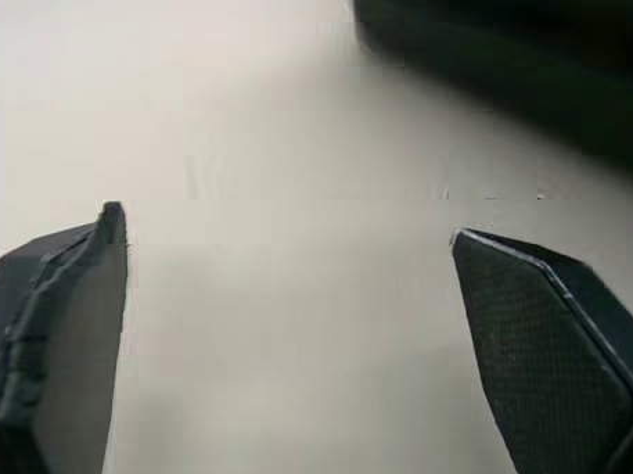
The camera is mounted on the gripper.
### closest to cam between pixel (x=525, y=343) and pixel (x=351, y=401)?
The nearer one is pixel (x=525, y=343).

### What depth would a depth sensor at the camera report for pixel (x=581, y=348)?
0.06 m or so.

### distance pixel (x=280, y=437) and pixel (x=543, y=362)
Somewhere around 0.05 m.

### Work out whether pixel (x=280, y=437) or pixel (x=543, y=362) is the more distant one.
That would be pixel (x=280, y=437).

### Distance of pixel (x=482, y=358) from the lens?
Maybe 0.09 m.

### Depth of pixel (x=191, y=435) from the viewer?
Around 0.10 m.

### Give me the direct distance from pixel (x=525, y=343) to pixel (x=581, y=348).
Straight line: 0.01 m.

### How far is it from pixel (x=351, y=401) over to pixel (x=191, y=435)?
Roughly 0.03 m in a straight line.

